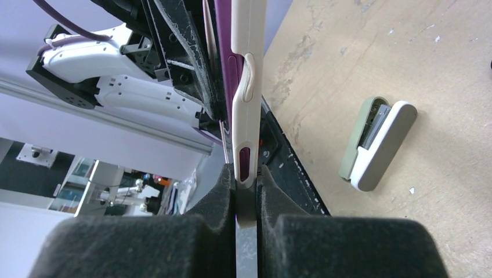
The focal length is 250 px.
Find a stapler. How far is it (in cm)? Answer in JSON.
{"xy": [384, 121], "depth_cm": 25.9}
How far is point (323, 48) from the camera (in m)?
0.459
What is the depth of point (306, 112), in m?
0.447
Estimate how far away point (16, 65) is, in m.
0.667
